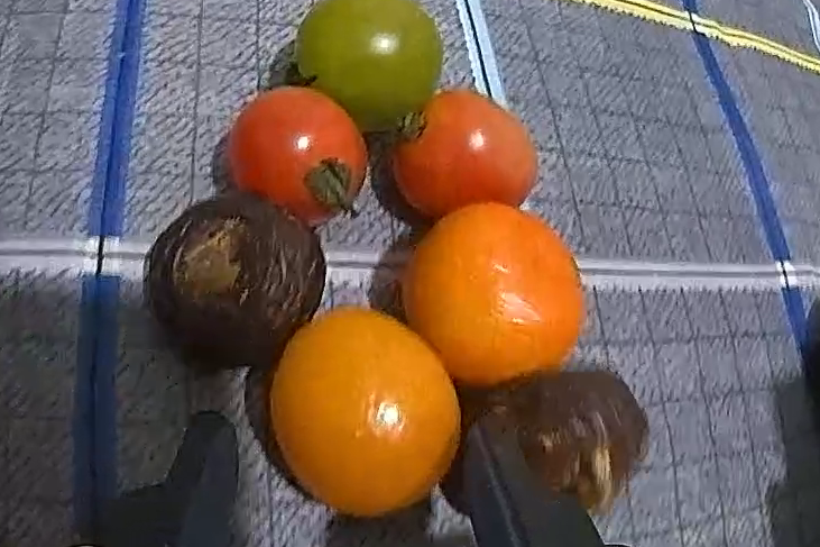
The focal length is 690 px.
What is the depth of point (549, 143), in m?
0.19
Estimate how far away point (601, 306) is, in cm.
17.4
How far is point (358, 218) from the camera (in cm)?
16.7
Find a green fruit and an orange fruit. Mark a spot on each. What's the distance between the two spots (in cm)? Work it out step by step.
Green fruit: pixel (366, 46), depth ≈ 15.1 cm
Orange fruit: pixel (366, 421), depth ≈ 11.6 cm
Difference across the image ≈ 7.5 cm
Depth difference = 15.1 - 11.6 = 3.5 cm
Total distance = √(difference across the image² + depth difference²) = √(7.5² + 3.5²) = 8.3 cm
